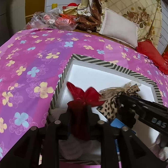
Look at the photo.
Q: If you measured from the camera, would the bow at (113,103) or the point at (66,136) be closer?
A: The point at (66,136) is nearer.
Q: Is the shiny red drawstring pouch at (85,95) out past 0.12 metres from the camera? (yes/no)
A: Yes.
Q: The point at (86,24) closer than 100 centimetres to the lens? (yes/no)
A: Yes.
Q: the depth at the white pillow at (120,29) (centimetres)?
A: It's 54.8 centimetres away.
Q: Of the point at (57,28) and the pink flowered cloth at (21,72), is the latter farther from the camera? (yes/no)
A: No.
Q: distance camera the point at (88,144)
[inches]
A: 3.7 inches, roughly.
